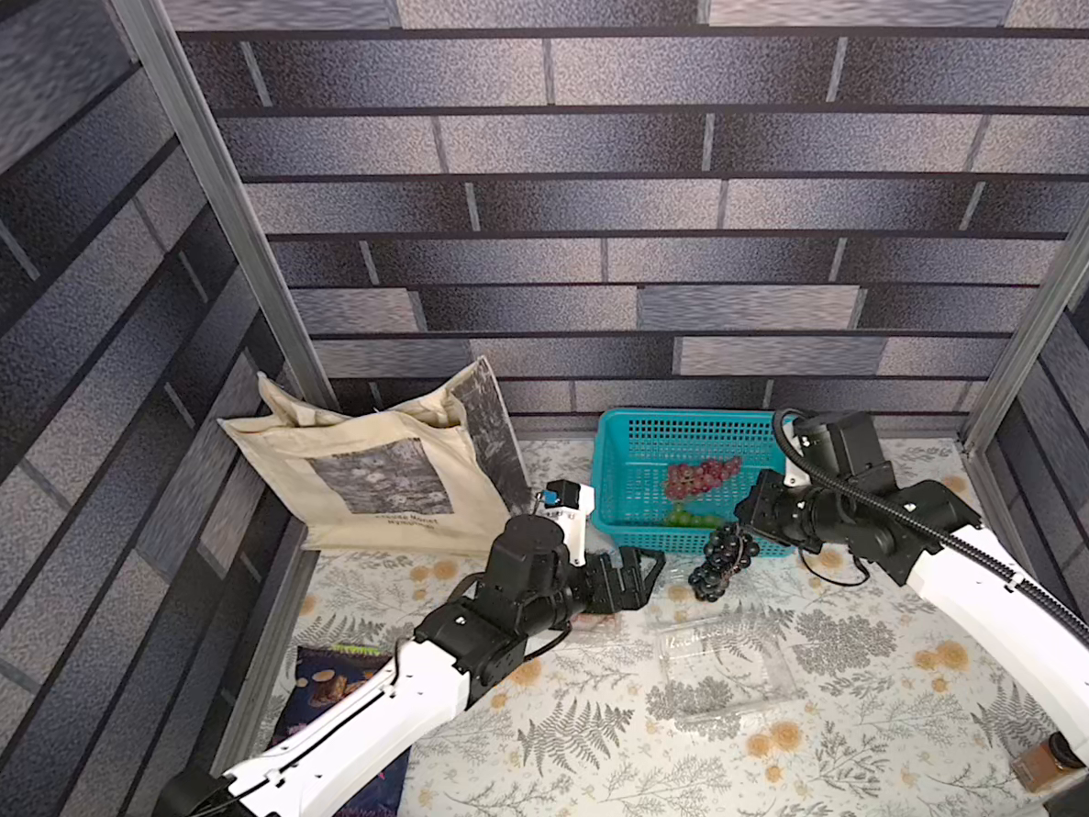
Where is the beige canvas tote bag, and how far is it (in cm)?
(443, 471), 94.9 cm
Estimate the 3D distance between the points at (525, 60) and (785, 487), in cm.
60.4
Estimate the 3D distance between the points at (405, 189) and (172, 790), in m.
0.79
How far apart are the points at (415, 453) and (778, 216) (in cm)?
62.0
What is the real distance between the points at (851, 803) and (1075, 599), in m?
0.49
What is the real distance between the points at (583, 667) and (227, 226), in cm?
78.9
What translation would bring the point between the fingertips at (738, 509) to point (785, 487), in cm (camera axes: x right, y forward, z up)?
3.4, -9.4, 2.5
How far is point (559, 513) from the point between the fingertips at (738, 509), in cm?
22.7
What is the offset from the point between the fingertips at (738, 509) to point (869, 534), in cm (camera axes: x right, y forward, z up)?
6.4, -25.2, -1.6
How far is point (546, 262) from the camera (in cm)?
101.2
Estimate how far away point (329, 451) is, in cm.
88.9
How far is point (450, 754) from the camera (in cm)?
87.4
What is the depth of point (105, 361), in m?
0.71
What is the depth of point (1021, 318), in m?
1.08
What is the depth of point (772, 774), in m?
0.86
